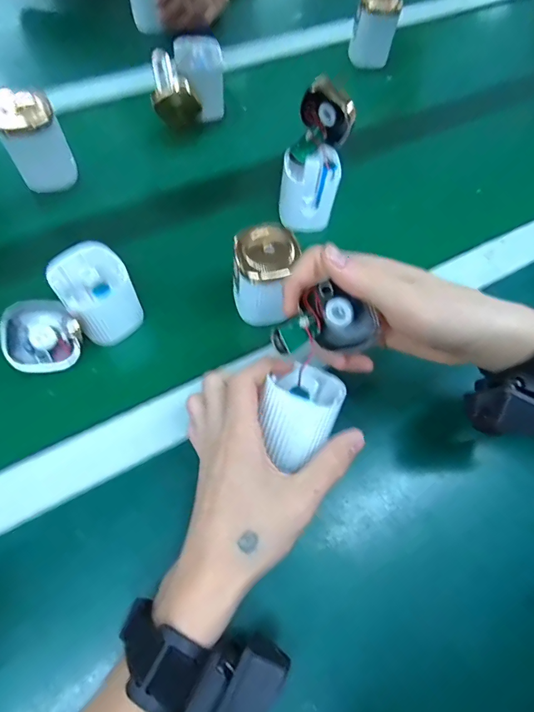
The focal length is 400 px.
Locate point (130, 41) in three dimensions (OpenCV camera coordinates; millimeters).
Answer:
(-199, -459, 578)

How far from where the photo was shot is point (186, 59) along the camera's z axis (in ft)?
1.469

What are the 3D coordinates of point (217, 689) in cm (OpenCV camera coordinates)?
(-2.7, 18.6, 22.1)

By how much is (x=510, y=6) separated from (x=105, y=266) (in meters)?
0.999

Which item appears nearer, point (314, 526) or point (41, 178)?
point (314, 526)

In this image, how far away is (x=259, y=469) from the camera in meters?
0.242

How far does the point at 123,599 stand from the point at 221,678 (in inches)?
3.66

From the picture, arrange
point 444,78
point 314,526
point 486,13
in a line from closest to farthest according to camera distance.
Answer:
1. point 314,526
2. point 486,13
3. point 444,78

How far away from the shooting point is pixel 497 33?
0.839 m

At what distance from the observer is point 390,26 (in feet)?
1.782

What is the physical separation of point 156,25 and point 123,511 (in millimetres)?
643

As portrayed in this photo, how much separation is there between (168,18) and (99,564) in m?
0.653

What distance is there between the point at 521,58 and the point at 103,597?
3.968ft

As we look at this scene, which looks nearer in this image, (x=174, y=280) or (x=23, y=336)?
(x=23, y=336)

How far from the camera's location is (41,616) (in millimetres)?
267

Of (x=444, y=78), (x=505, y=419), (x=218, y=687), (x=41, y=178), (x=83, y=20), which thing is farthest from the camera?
(x=444, y=78)

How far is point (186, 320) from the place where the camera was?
1.399 ft

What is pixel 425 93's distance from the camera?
973 millimetres

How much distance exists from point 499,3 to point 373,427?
0.947 metres

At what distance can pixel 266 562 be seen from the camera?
0.224 meters

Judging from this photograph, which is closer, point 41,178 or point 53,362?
point 53,362

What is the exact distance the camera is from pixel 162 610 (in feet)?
0.743

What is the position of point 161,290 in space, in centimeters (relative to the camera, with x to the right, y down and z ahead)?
(-11.4, -7.0, 42.6)
